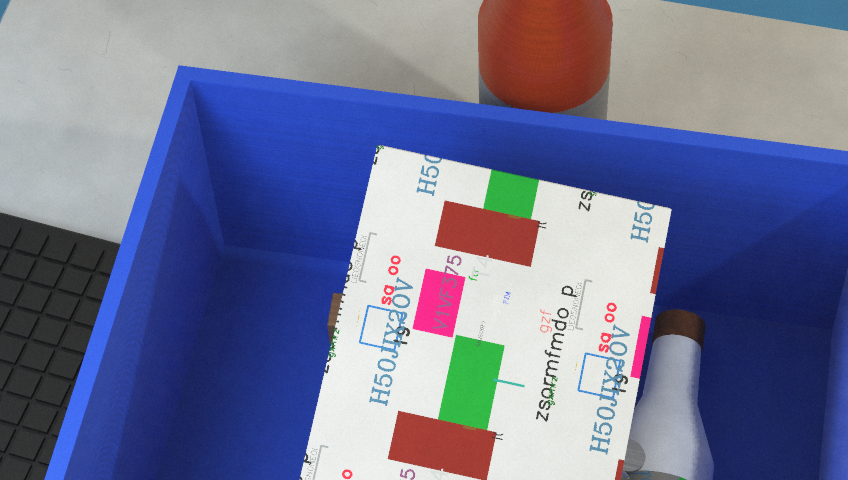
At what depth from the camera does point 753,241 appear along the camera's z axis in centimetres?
118.7

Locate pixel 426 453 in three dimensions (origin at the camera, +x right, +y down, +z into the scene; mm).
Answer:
(1, 106, 1022)

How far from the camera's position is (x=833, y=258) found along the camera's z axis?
3.891 feet

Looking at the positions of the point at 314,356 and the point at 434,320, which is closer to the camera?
the point at 434,320

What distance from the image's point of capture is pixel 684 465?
1.136 meters

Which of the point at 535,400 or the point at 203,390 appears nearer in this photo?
the point at 535,400

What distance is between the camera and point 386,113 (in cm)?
115.1

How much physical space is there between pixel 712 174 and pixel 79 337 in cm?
39.6

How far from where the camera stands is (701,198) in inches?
45.73

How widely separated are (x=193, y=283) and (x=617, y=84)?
1.063ft

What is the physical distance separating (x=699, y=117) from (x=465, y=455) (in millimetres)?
406

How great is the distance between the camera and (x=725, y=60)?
137.1cm

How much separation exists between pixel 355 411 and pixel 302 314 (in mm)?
247

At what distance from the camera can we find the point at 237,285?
1280 mm

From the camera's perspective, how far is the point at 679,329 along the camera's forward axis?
119.9 centimetres

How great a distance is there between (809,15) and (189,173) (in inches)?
45.22

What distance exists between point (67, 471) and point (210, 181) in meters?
0.266

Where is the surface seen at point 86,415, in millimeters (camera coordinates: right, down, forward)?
(-172, 89, 1045)

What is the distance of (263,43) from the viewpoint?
1.392 m

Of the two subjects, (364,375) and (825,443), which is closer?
(364,375)

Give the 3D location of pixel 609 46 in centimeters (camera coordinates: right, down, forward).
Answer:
(10.4, -10.9, 115.4)
